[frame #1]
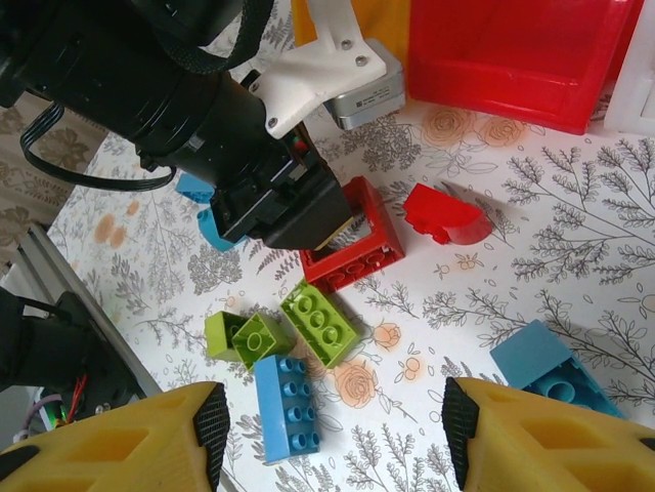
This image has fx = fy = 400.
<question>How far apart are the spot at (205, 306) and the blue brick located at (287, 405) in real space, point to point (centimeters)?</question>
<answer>about 14.6 cm</answer>
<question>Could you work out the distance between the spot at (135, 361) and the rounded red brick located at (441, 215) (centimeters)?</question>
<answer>about 32.3 cm</answer>
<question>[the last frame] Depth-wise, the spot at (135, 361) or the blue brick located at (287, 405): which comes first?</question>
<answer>the blue brick located at (287, 405)</answer>
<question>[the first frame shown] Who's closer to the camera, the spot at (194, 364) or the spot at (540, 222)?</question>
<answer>the spot at (540, 222)</answer>
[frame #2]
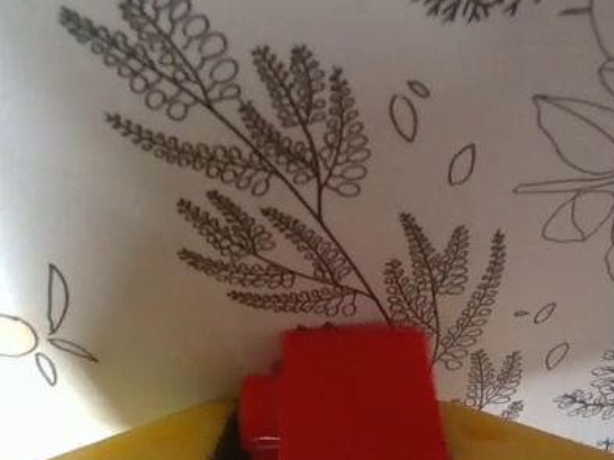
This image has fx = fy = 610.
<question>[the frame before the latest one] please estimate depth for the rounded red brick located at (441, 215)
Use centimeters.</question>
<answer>about 24.1 cm</answer>
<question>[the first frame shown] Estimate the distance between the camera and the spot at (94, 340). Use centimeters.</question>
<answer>about 41.4 cm</answer>
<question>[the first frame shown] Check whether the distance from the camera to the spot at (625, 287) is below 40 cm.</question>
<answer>yep</answer>
